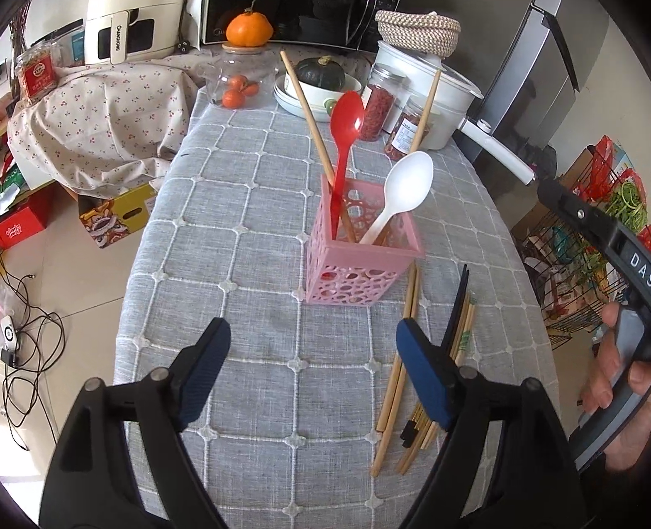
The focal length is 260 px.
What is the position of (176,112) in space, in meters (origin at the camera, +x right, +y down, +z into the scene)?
(-0.307, -0.315, 0.395)

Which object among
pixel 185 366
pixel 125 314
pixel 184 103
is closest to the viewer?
pixel 185 366

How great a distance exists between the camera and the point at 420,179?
0.181 metres

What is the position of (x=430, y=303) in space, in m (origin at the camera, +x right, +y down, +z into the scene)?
(0.124, 0.047, 0.280)

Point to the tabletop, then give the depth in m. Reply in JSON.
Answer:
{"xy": [249, 227], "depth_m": 0.270}

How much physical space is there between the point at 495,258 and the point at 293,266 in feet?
1.093

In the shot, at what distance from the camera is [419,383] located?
8.4 centimetres

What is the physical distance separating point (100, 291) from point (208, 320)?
0.499 m

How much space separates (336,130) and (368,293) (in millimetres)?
143

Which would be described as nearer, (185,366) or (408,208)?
(185,366)

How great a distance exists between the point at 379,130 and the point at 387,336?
1.187 ft

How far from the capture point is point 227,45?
0.951 ft

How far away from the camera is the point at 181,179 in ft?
0.908

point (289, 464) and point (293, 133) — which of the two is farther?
point (293, 133)

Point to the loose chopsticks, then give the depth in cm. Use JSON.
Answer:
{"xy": [399, 383], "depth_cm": 21.6}

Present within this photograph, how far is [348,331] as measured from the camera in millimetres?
239

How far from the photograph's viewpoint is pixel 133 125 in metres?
0.366

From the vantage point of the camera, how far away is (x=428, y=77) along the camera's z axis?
0.321 meters

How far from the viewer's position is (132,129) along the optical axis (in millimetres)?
372
